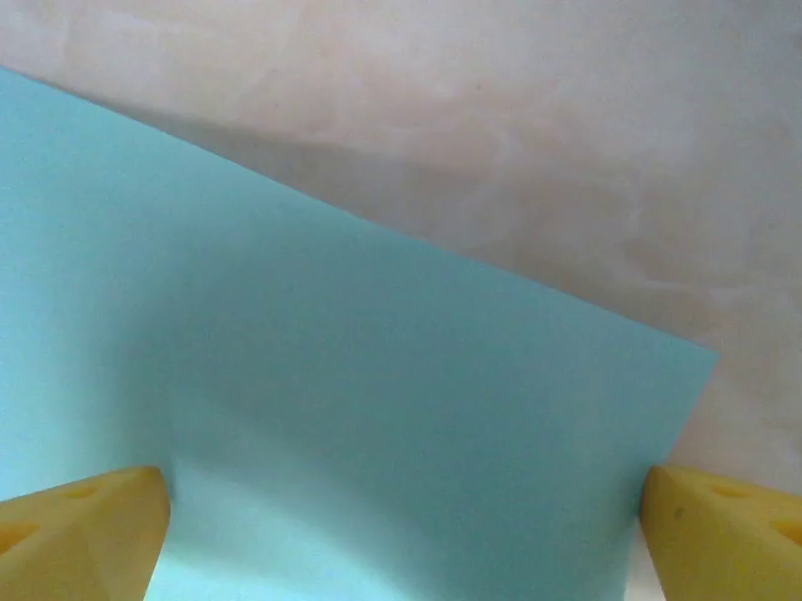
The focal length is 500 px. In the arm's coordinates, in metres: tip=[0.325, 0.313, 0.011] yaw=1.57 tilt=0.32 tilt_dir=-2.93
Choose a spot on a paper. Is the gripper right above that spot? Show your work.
Paper: pixel (377, 401)
Where the gripper would land: (404, 488)
Error right in the picture ≈ -0.005 m
Error up in the picture ≈ 0.018 m
Picture right, in the arm's axes = (cos(yaw), sin(yaw)) = (cos(1.57), sin(1.57)) = (0.001, 1.000)
Picture up, in the arm's axes = (-sin(yaw), cos(yaw)) = (-1.000, 0.001)
Move = error right · picture right + error up · picture up = -0.005 · (0.001, 1.000) + 0.018 · (-1.000, 0.001) = (-0.018, -0.005) m
Target = tip + move = (0.325, 0.313) + (-0.018, -0.005) = (0.307, 0.308) m
Length of the move = √((-0.018)² + (-0.005)²) = 0.019 m
Lined up (within 0.02 m)? 0.019 < 0.02, so yes
